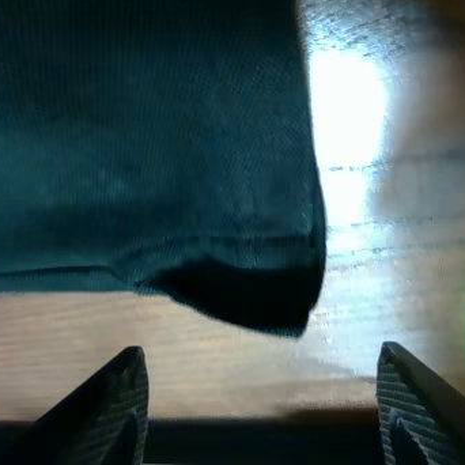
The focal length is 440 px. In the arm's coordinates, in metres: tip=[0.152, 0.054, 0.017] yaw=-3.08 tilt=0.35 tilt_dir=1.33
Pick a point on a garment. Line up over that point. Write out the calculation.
Garment: pixel (71, 154)
Going straight down, the gripper lands at: (271, 276)
Gap right in the image ≈ -0.045 m
Gap up in the image ≈ 0.033 m
Image right, in the arm's axes = (cos(yaw), sin(yaw)) = (cos(-3.08), sin(-3.08)) = (-0.998, -0.062)
Image up, in the arm's axes = (-sin(yaw), cos(yaw)) = (0.062, -0.998)
Move = gap right · image right + gap up · image up = -0.045 · (-0.998, -0.062) + 0.033 · (0.062, -0.998) = (0.047, -0.030) m
Target = tip + move = (0.152, 0.054) + (0.047, -0.030) = (0.199, 0.024) m
Length of the move = √(0.047² + (-0.030)²) = 0.056 m
Lined up before the move (within 0.02 m)? 0.056 ≥ 0.02, so no
